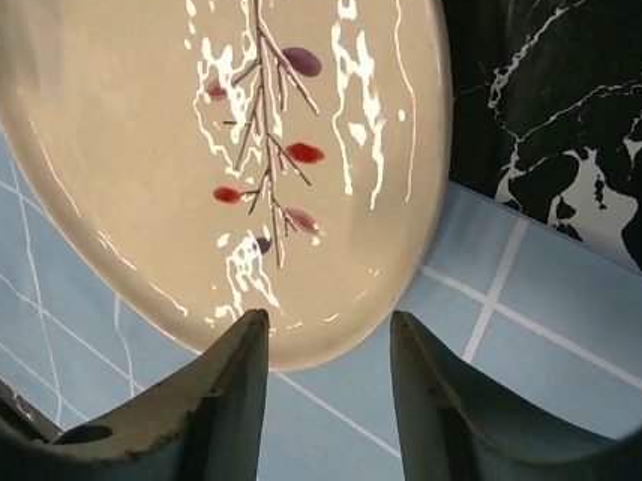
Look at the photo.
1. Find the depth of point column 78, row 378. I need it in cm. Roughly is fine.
about 37 centimetres
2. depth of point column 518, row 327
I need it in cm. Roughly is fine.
about 16 centimetres
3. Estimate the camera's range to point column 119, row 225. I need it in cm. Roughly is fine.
about 25 centimetres
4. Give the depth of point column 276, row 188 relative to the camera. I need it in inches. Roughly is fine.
about 7 inches
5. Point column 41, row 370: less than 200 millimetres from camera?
nope
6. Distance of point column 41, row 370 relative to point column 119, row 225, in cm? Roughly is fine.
about 22 centimetres
